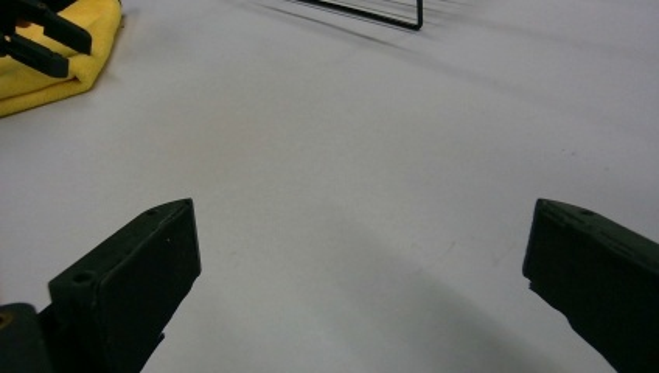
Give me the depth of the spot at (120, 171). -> The depth is 23.8 centimetres.
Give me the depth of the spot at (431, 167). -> The depth is 18.2 centimetres.
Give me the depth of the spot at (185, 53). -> The depth is 33.6 centimetres.
